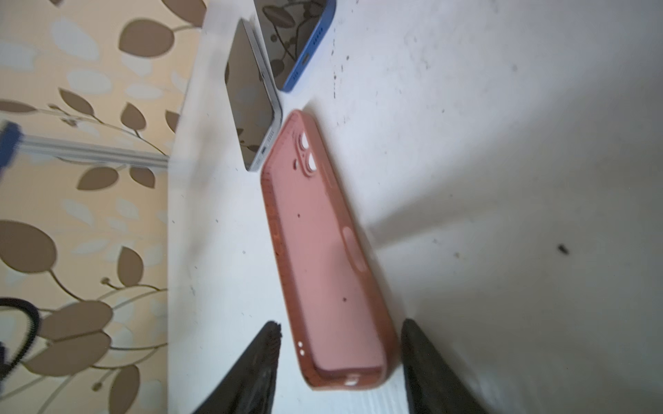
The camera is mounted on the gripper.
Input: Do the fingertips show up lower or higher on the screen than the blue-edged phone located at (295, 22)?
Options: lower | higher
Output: lower
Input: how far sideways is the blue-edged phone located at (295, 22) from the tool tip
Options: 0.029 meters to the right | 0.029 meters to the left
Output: 0.029 meters to the left
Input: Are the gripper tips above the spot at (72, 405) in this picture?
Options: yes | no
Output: yes
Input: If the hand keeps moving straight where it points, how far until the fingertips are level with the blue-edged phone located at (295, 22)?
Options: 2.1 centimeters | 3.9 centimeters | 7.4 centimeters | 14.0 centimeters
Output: 14.0 centimeters
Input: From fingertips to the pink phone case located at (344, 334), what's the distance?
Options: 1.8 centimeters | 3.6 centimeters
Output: 3.6 centimeters
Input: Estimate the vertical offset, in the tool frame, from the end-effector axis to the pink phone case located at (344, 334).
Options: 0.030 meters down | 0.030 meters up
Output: 0.030 meters down
